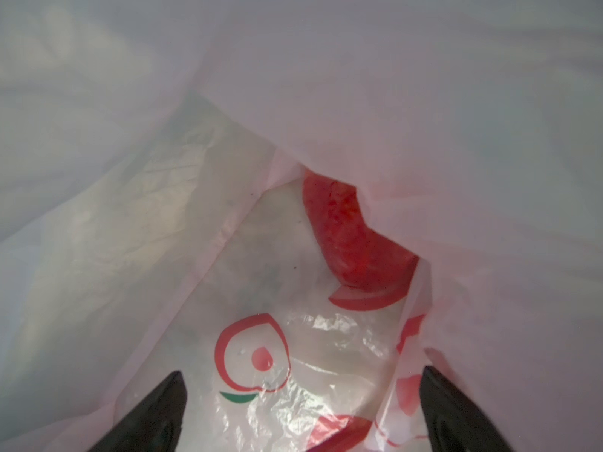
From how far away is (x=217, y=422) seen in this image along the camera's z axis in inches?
6.00

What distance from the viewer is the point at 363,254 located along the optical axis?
0.444 feet

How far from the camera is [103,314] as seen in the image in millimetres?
169

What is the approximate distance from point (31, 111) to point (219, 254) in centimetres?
18.0

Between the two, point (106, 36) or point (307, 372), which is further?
point (106, 36)

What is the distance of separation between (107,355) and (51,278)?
2.71 inches

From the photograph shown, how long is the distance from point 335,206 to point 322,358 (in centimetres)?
7.9

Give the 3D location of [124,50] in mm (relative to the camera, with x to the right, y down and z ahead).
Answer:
(-120, -111, 176)

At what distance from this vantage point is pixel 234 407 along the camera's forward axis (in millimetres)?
150

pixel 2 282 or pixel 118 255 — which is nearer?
pixel 118 255

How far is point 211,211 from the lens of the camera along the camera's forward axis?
0.512ft

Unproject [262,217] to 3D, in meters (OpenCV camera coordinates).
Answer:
(-0.022, -0.004, 0.149)

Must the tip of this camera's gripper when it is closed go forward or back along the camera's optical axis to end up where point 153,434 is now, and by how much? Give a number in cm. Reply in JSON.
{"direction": "back", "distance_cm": 2.2}

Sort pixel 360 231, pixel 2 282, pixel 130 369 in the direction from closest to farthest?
pixel 360 231 → pixel 130 369 → pixel 2 282

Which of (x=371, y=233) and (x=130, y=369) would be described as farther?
(x=130, y=369)

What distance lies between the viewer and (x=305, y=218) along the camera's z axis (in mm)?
144

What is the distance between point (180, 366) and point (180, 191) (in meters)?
0.104

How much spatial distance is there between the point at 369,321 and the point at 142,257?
147mm

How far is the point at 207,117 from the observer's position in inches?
6.33

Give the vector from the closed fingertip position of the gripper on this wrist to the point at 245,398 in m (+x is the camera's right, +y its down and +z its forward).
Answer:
(-0.032, 0.043, 0.057)

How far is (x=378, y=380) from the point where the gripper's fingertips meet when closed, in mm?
64

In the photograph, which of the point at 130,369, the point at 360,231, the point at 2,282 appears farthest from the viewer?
the point at 2,282

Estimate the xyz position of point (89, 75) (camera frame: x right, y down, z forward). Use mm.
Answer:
(-148, -98, 181)

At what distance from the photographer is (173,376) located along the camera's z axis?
86 millimetres

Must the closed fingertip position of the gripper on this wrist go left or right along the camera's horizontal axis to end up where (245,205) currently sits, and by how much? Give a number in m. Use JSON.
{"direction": "left", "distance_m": 0.031}

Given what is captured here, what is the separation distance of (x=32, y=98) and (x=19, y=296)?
137 mm

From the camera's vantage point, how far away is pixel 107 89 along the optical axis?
178mm
